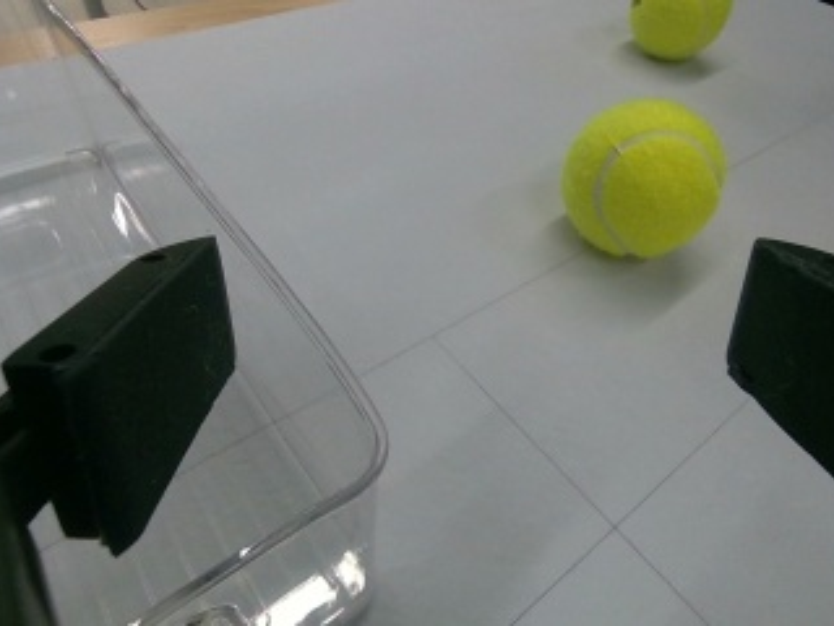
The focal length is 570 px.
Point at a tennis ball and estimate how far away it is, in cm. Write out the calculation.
Location: (642, 176)
Edges: (564, 178), (723, 178)
Apparent span = 723 - 564 = 159 px
Physical span: about 6.2 cm
Depth = focal length * physical span / apparent span = 570 * 6.2 / 159 = 22.2 cm
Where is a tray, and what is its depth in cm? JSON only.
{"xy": [48, 189], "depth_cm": 25.2}
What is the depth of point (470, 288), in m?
0.234
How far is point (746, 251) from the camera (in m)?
0.269
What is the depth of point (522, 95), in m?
0.352
